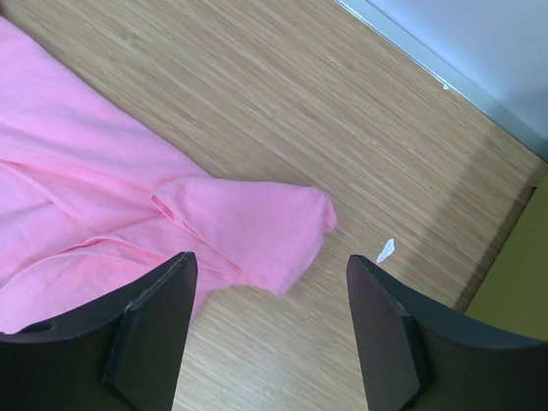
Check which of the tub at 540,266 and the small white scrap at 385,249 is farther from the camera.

small white scrap

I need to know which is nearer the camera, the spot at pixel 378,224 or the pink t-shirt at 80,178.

pink t-shirt at 80,178

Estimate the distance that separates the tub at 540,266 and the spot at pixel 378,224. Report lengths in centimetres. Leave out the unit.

13.6

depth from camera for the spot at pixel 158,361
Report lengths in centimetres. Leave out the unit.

10.3

